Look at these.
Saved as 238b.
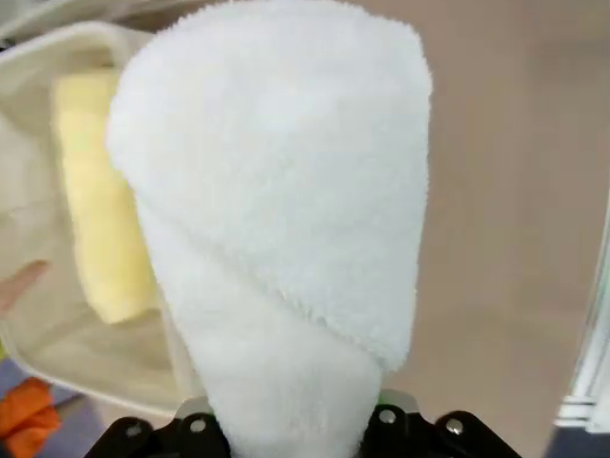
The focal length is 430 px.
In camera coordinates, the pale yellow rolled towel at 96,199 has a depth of 33 cm.
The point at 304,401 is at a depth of 9 cm.
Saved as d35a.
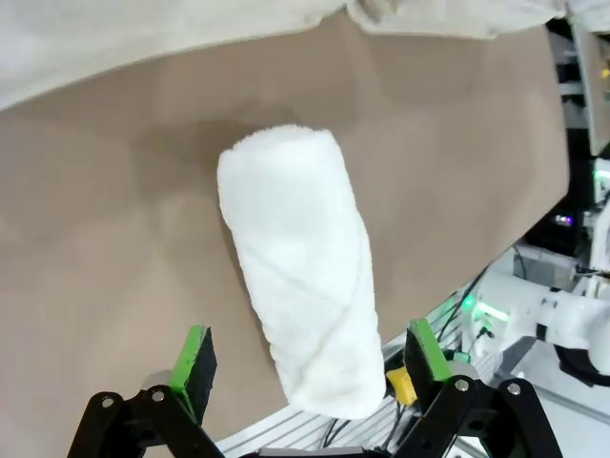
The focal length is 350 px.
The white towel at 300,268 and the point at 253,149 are 8 cm apart.
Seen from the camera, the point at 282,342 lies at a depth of 23 cm.
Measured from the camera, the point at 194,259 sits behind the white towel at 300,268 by 4 cm.
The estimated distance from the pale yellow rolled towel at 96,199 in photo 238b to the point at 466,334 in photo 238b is 34 cm.
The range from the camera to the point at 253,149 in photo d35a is 20 cm.
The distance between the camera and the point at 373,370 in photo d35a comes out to 24 cm.
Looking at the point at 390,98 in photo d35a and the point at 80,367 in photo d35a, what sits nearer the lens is the point at 80,367 in photo d35a.
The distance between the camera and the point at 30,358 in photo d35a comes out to 18 cm.
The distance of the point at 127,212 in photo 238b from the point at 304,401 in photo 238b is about 29 cm.
